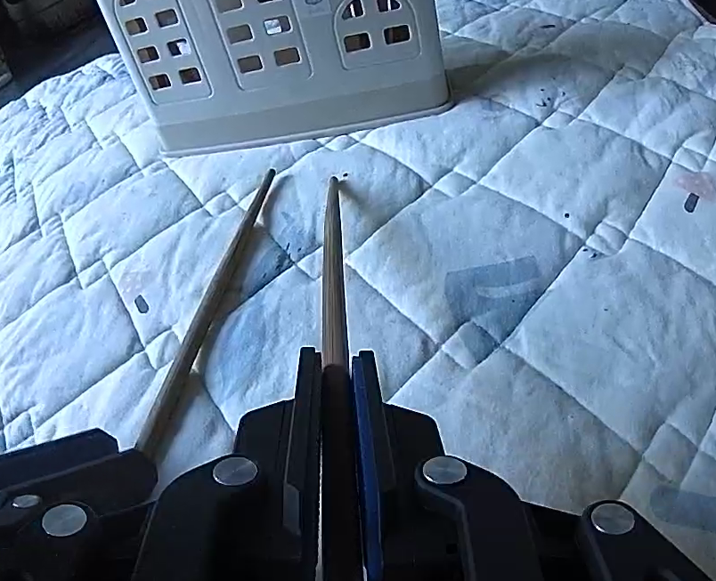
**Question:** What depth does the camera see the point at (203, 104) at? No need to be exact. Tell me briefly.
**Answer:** I'd estimate 31 centimetres.

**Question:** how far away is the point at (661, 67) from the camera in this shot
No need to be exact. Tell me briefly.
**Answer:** Its depth is about 30 centimetres.

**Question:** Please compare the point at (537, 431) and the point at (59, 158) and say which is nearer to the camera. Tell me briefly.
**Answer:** It's the point at (537, 431).

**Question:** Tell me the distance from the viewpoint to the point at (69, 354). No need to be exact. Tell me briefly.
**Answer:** Depth: 23 centimetres.

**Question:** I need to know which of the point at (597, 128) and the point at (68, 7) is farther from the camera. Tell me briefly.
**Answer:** The point at (68, 7), by depth.

